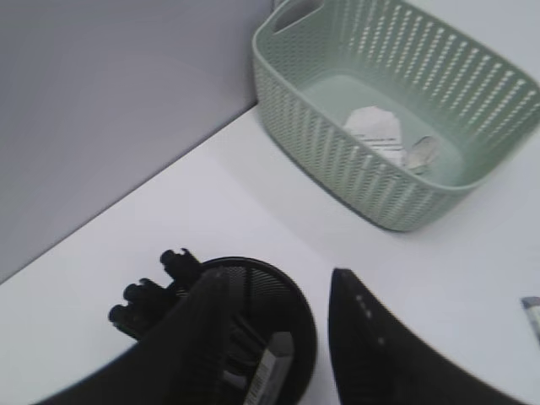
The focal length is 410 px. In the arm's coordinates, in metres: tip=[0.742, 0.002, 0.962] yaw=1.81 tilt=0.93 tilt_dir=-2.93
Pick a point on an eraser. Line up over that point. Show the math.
Eraser: pixel (270, 371)
Going straight down, the gripper lands at: (268, 363)
Error right in the image ~ 0.000 m
Error up in the image ~ -0.003 m
Image right, in the arm's axes = (cos(yaw), sin(yaw)) = (cos(1.81), sin(1.81)) = (-0.237, 0.972)
Image up, in the arm's axes = (-sin(yaw), cos(yaw)) = (-0.972, -0.237)
Move = error right * image right + error up * image up = 0.000 * (-0.237, 0.972) + (-0.003) * (-0.972, -0.237) = (0.003, 0.001) m
Target = tip + move = (0.742, 0.002) + (0.003, 0.001) = (0.745, 0.003) m
Distance to move = sqrt(0.003**2 + 0.001**2) = 0.003 m
Lined up before moving (within 0.02 m)? 0.003 < 0.02, so yes
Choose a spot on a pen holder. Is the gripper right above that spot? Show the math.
Pen holder: pixel (291, 295)
Going straight down, the gripper lands at: (268, 363)
Error right in the image ~ 0.011 m
Error up in the image ~ 0.031 m
Image right, in the arm's axes = (cos(yaw), sin(yaw)) = (cos(1.81), sin(1.81)) = (-0.237, 0.972)
Image up, in the arm's axes = (-sin(yaw), cos(yaw)) = (-0.972, -0.237)
Move = error right * image right + error up * image up = 0.011 * (-0.237, 0.972) + 0.031 * (-0.972, -0.237) = (-0.033, 0.003) m
Target = tip + move = (0.742, 0.002) + (-0.033, 0.003) = (0.709, 0.005) m
Distance to move = sqrt((-0.033)**2 + 0.003**2) = 0.033 m
Lined up (within 0.02 m)? 0.033 >= 0.02, so no
